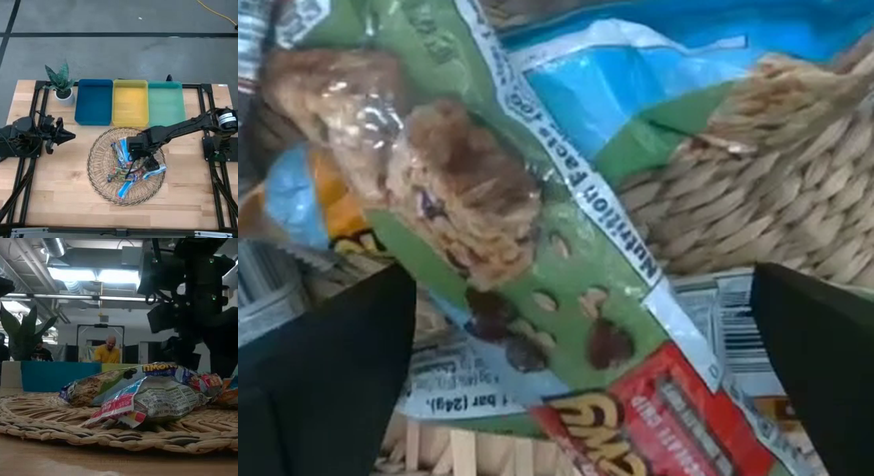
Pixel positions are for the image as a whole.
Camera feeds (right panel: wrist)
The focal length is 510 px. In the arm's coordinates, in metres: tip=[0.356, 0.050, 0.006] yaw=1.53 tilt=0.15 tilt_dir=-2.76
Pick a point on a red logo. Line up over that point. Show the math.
Red logo: at (675, 425)
Where the gripper would land: (579, 293)
Offset right in the picture ≈ 0.016 m
Offset up in the picture ≈ -0.013 m
Picture right, in the arm's axes = (cos(yaw), sin(yaw)) = (cos(1.53), sin(1.53)) = (0.041, 0.999)
Picture up, in the arm's axes = (-sin(yaw), cos(yaw)) = (-0.999, 0.041)
Move = offset right × picture right + offset up × picture up = 0.016 × (0.041, 0.999) + (-0.013) × (-0.999, 0.041) = (0.014, 0.015) m
Target = tip + move = (0.356, 0.050) + (0.014, 0.015) = (0.370, 0.065) m
Length of the move = √(0.014² + 0.015²) = 0.021 m
Already lined up (within 0.02 m)? 0.021 ≥ 0.02, so no
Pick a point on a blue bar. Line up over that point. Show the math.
Blue bar: at (656, 84)
Where the gripper would land: (579, 293)
Offset right in the picture ≈ 0.010 m
Offset up in the picture ≈ 0.043 m
Picture right, in the arm's axes = (cos(yaw), sin(yaw)) = (cos(1.53), sin(1.53)) = (0.041, 0.999)
Picture up, in the arm's axes = (-sin(yaw), cos(yaw)) = (-0.999, 0.041)
Move = offset right × picture right + offset up × picture up = 0.010 × (0.041, 0.999) + 0.043 × (-0.999, 0.041) = (-0.043, 0.012) m
Target = tip + move = (0.356, 0.050) + (-0.043, 0.012) = (0.313, 0.062) m
Length of the move = √((-0.043)² + 0.012²) = 0.045 m
Already lined up (within 0.02 m)? 0.045 ≥ 0.02, so no
